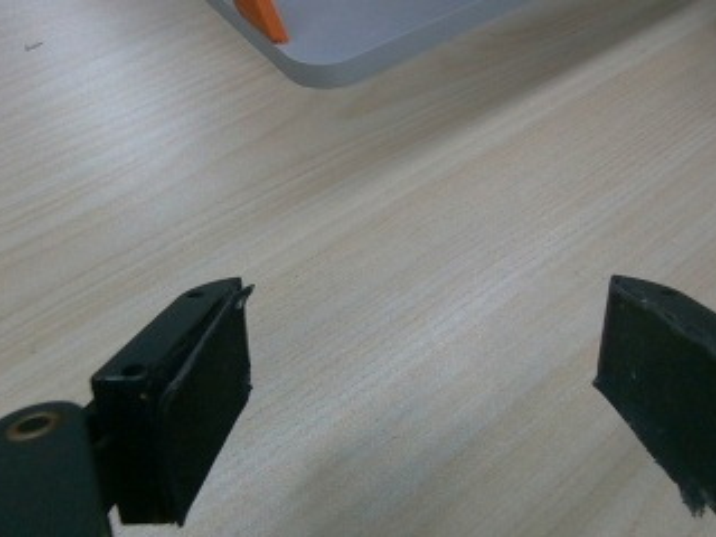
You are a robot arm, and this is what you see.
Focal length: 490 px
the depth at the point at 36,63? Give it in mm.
245 millimetres
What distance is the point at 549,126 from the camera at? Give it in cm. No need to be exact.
20 centimetres
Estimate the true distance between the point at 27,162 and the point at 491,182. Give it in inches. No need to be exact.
7 inches
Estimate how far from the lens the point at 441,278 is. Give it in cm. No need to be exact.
15 centimetres
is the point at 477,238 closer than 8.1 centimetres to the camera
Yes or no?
No
